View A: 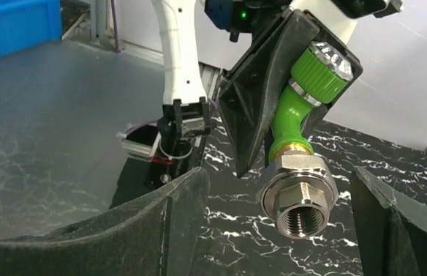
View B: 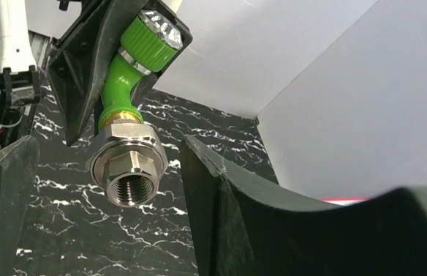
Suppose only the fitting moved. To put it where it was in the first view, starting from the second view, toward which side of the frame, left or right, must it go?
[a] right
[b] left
[a] right
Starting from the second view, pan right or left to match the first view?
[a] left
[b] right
[a] left
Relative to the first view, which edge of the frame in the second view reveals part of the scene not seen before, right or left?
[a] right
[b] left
[a] right
